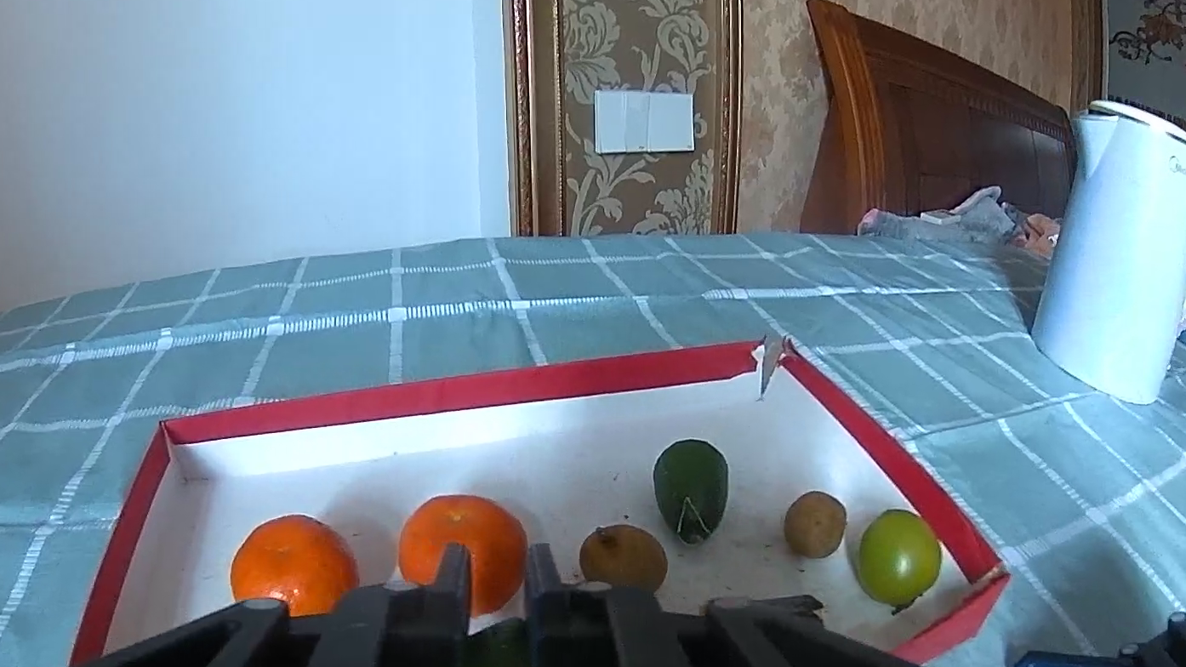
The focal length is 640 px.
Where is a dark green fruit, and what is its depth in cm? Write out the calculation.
Position in the image: (689, 469)
Edge pixels: (691, 439), (691, 544)
Size in pixels = 544 − 439 = 105 px
Physical size ≈ 4.2 cm
Depth = focal length × physical size / size in pixels = 640 × 4.2 / 105 = 25.6 cm
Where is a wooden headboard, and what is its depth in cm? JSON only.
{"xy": [921, 128], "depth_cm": 99.1}
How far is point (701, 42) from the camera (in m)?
0.792
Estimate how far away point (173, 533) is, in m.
0.242
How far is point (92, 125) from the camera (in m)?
0.605
